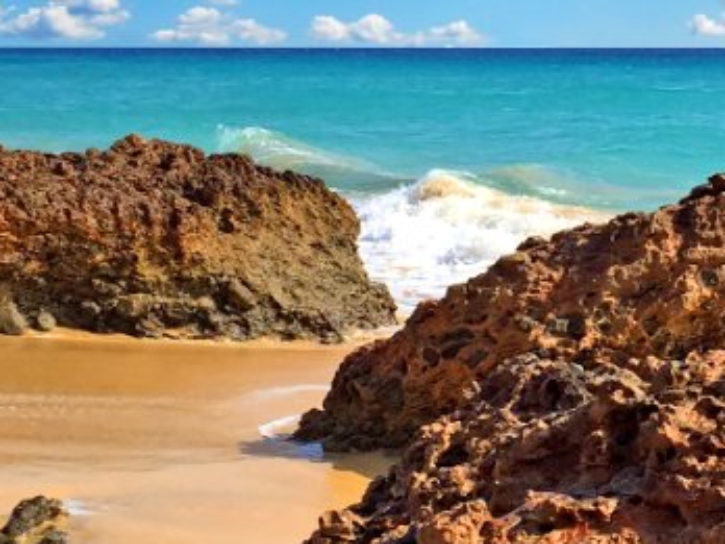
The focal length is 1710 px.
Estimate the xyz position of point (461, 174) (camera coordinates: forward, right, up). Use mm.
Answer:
(28754, 1671, 1651)

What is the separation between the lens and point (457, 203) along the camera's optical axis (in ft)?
68.4

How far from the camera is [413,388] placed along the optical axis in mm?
8348

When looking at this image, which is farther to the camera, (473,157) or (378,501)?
(473,157)

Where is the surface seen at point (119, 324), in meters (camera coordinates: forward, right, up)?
(11.94, -1.65, -0.36)

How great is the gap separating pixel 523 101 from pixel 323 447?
161ft

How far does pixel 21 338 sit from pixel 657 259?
17.3 feet

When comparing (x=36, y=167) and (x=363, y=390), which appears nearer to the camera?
(x=363, y=390)

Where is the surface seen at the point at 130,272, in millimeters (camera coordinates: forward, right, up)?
(11948, -1586, 1)

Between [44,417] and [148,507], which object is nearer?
[148,507]

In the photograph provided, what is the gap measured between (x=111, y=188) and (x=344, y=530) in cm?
774

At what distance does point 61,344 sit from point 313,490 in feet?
14.0

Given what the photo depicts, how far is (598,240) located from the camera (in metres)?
8.22

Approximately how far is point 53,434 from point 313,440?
4.25 feet

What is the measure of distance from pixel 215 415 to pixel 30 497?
7.26 feet

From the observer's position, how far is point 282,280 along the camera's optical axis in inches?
478

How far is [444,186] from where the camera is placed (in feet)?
72.2

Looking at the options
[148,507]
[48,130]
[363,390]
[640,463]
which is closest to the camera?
[640,463]

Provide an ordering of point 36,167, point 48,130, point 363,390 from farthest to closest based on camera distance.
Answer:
point 48,130 > point 36,167 > point 363,390

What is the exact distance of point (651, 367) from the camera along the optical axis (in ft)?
17.1

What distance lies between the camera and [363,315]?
12.4m

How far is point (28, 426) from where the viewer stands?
29.3 feet

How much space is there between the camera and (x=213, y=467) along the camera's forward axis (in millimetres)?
8056
